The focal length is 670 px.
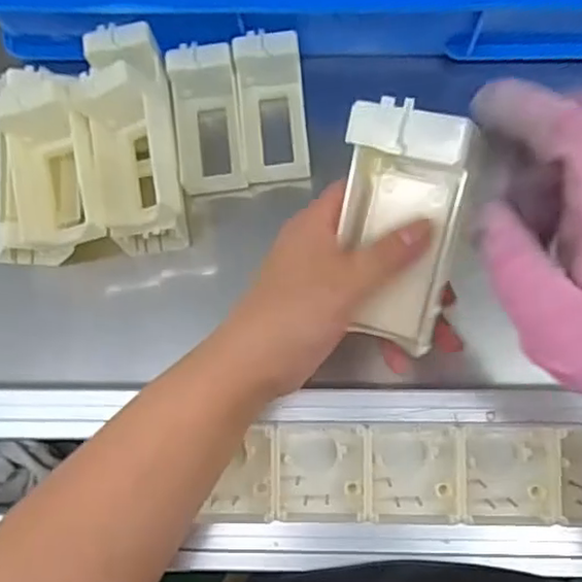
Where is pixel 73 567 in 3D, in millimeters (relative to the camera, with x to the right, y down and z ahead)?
(-93, 118, 279)

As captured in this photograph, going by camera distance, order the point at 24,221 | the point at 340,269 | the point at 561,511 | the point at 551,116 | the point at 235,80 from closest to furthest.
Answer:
the point at 551,116, the point at 340,269, the point at 561,511, the point at 24,221, the point at 235,80

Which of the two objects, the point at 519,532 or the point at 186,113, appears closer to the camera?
the point at 519,532

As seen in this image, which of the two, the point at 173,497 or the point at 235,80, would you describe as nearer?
the point at 173,497

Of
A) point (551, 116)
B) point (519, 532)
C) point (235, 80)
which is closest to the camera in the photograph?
point (551, 116)

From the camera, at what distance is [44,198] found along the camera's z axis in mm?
480

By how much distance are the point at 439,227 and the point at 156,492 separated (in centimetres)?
17.4

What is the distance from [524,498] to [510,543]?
0.06 metres

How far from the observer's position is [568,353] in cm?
24.3

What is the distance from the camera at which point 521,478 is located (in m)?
0.36

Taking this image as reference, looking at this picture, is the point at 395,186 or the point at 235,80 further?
the point at 235,80

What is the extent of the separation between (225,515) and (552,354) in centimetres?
20.3

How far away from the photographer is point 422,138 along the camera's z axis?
0.872 feet

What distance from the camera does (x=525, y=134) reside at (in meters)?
0.24

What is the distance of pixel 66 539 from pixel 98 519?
0.01 metres

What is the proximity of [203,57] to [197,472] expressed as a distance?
34.0 cm

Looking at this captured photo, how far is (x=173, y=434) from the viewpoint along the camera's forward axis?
294 mm

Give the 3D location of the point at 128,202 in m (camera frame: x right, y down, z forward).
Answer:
(-0.118, -0.064, 0.488)

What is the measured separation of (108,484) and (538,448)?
0.753ft

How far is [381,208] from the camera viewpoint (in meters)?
0.31

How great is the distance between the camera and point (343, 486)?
0.37 meters

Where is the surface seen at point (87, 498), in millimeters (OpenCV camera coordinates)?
(-91, 93, 293)

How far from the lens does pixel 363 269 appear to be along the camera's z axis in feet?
0.96
